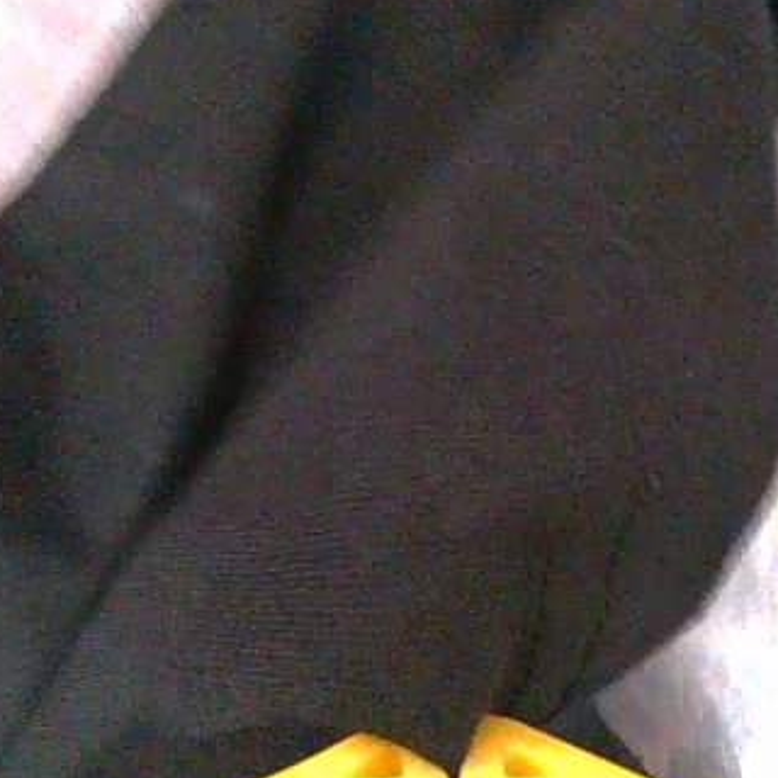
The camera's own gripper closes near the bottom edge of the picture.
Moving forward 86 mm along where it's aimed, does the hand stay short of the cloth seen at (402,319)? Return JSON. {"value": false}
